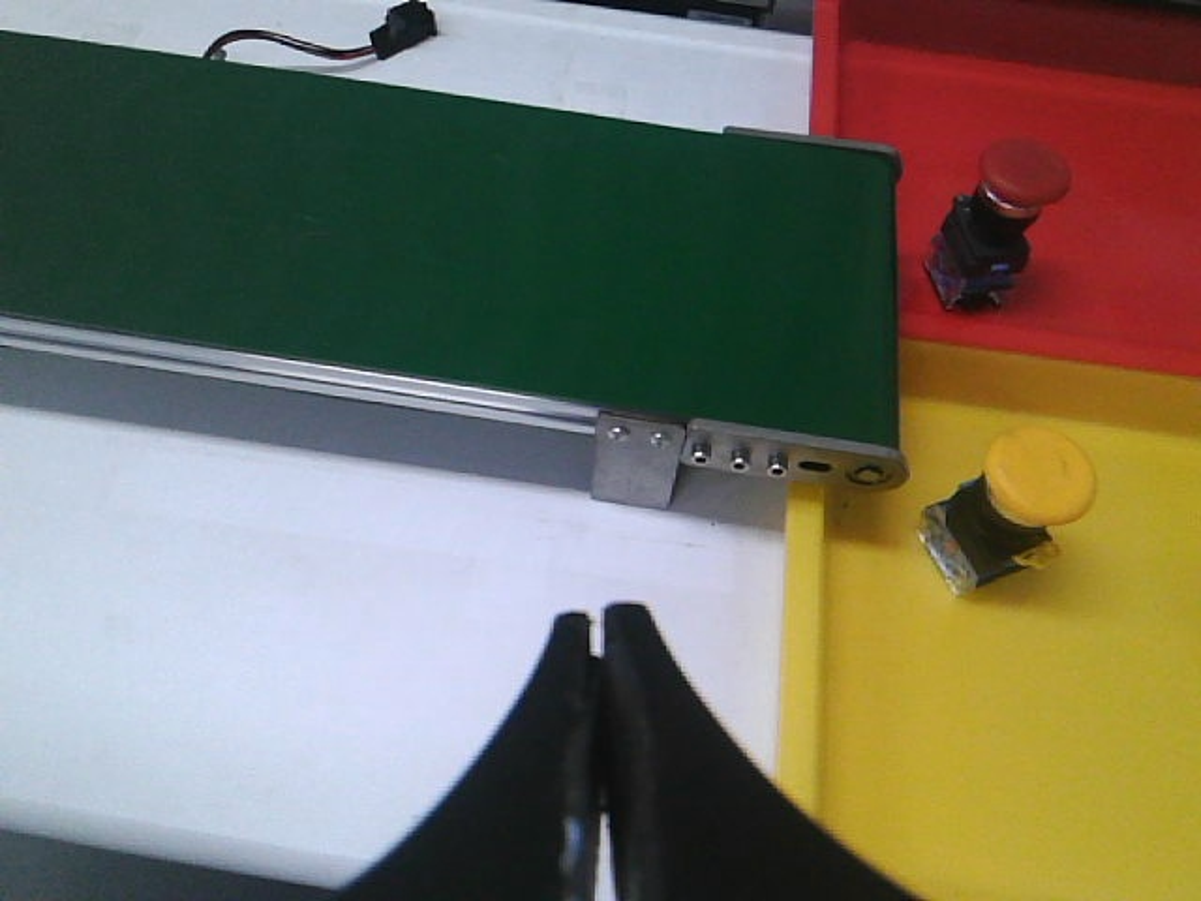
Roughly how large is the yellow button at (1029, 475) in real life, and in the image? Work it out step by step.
Physical span ≈ 3.7 cm
Edge pixels: (986, 475), (1094, 475)
Span in pixels = 1094 - 986 = 108 px
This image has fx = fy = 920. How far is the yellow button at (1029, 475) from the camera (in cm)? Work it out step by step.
Distance = focal length × physical span / span in pixels = 920 × 3.7 / 108 = 31.5 cm
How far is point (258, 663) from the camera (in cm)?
35.7
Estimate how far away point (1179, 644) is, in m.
0.372
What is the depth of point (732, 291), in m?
0.367
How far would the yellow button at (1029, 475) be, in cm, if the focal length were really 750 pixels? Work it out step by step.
Distance = focal length × physical span / span in pixels = 750 × 3.7 / 108 = 25.7 cm
